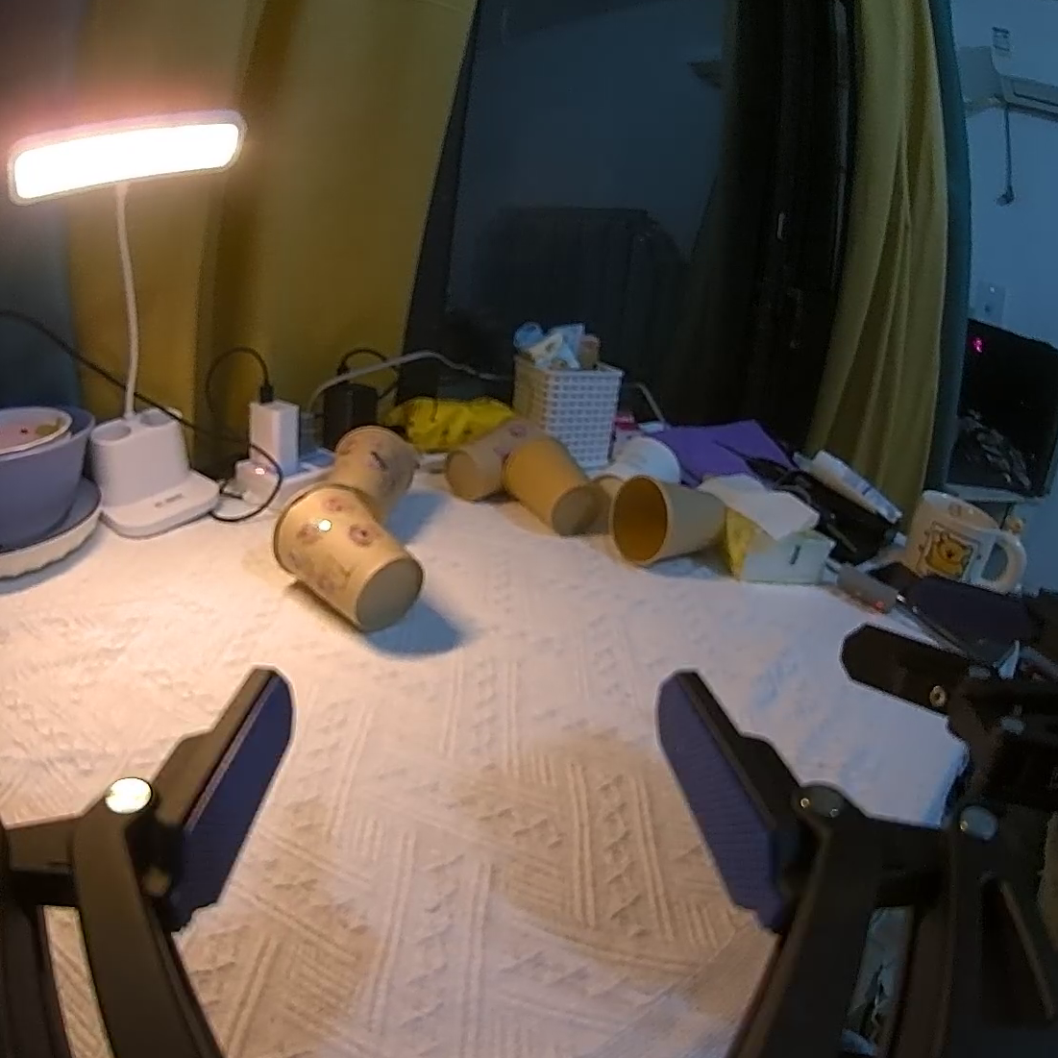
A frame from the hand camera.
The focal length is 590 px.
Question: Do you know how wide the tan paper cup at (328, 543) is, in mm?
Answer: approximately 59 millimeters

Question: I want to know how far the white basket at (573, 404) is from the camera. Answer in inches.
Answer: approximately 24.9 inches

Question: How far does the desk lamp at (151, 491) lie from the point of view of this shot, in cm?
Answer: approximately 46.1 centimeters

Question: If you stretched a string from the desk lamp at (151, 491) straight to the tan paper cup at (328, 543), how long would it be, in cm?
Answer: approximately 22.7 centimeters

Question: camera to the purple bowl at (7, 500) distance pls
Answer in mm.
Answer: approximately 324 millimeters

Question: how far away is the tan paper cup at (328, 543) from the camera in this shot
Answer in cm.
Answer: approximately 34.8 centimeters

